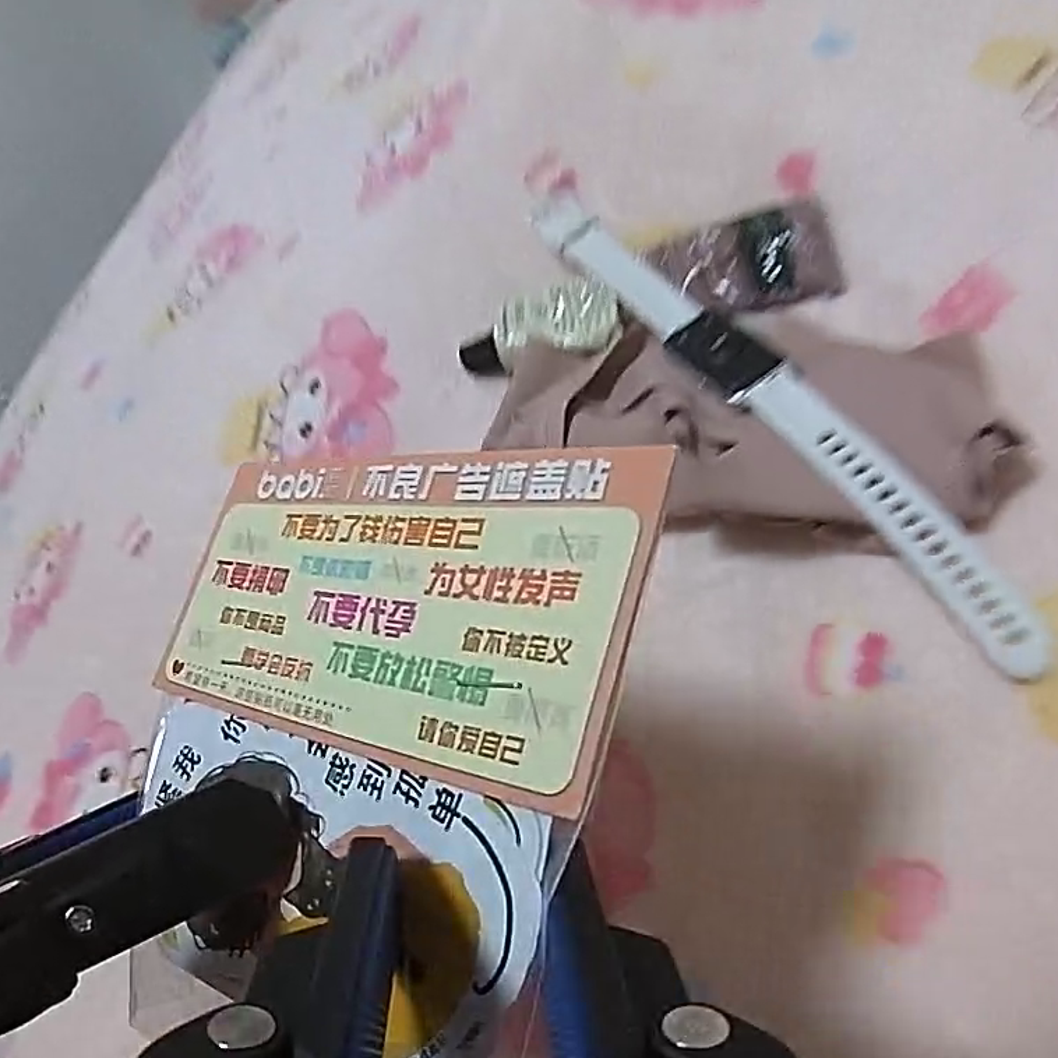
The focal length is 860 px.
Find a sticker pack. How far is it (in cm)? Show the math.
Position in the image: (420, 607)
Endpoints: (368, 757), (459, 452)
Size in pixels = √((459 - 368)² + (757 - 452)²) = 318 px
True size ≈ 5.0 cm
Distance = focal length × true size / size in pixels = 860 × 5.0 / 318 = 13.5 cm
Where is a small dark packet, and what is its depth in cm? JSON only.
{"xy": [769, 244], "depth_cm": 25.2}
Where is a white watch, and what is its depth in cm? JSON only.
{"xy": [797, 426], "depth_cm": 21.6}
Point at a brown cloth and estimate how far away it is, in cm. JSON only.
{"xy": [895, 398], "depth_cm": 20.4}
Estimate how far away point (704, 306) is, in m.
0.257
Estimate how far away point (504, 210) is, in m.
0.327
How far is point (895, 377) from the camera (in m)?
0.206
